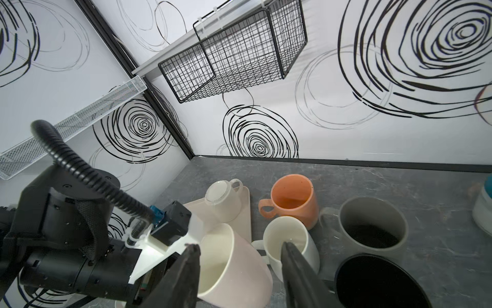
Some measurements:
1. Camera view: the orange mug near (x=293, y=201) left or right of the gripper?
right
2. Sideways move to line up with the handle near (x=265, y=202), please. [millimeters]
59 right
3. how far left or right do the fingers have to go to be in line with the white mug near (x=223, y=200)
[millimeters]
41 left
4. The orange mug near (x=293, y=201): how far in front of the fingers, along the direction the hand points, in millimeters? Digits only.
263
